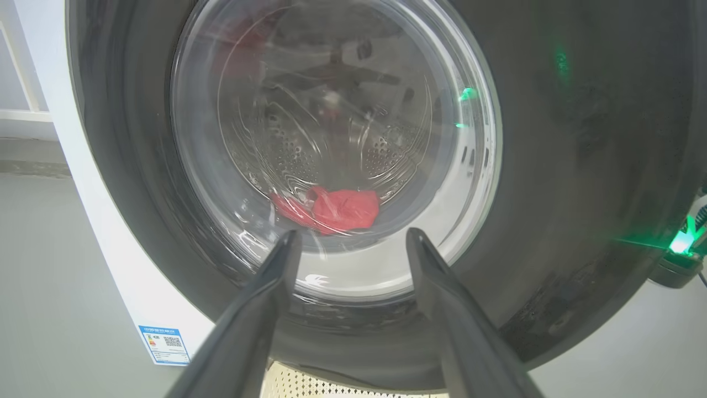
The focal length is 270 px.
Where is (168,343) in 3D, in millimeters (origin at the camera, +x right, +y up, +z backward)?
(-340, -237, -475)

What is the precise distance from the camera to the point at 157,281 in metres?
0.398

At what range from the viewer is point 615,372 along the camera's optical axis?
2.026ft

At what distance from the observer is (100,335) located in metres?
0.577

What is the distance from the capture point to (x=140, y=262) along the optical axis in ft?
1.248

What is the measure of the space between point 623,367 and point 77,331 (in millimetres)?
1317

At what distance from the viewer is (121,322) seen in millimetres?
610

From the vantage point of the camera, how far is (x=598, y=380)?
0.596m

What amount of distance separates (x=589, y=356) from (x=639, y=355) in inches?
6.38

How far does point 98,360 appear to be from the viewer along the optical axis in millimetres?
528

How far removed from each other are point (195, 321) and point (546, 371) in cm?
75.9

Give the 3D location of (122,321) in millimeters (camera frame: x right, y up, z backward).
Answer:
(-553, -258, -613)

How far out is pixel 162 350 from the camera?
1.591ft

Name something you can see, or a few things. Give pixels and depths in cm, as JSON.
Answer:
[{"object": "washing machine", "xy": [116, 265], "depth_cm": 38.3}]
